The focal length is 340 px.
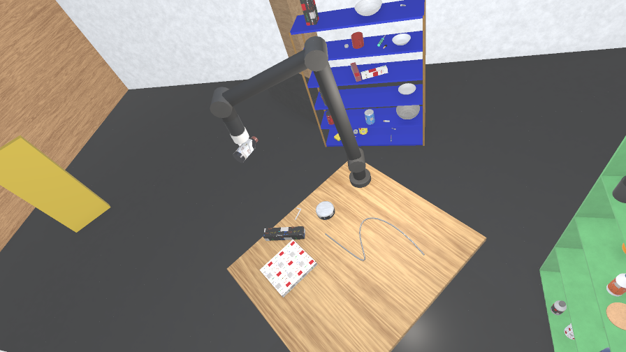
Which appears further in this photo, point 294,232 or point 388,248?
point 294,232

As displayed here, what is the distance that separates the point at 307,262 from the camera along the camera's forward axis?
141.9cm

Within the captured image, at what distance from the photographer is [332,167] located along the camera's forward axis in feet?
9.763

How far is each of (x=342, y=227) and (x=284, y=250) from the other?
0.273m

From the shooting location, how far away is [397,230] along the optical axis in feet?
4.684

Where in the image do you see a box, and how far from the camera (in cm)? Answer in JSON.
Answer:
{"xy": [288, 267], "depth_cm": 142.5}

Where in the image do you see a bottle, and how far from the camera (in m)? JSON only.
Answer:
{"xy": [244, 151], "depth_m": 1.415}

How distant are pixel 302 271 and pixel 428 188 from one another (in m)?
1.549

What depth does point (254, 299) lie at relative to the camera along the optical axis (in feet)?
4.589

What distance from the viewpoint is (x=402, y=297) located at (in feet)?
4.142

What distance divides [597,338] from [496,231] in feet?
2.701

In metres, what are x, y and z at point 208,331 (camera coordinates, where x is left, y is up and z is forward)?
(0.718, -1.069, 2.346)

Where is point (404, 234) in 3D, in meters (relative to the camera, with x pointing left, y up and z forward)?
(-0.376, -0.241, 1.407)

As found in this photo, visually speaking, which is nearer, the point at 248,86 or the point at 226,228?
the point at 248,86

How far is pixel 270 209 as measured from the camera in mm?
2862

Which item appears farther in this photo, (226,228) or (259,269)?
(226,228)

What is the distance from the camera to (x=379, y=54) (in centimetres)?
228.3

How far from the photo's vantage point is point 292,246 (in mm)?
1481

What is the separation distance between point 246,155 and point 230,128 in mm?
152
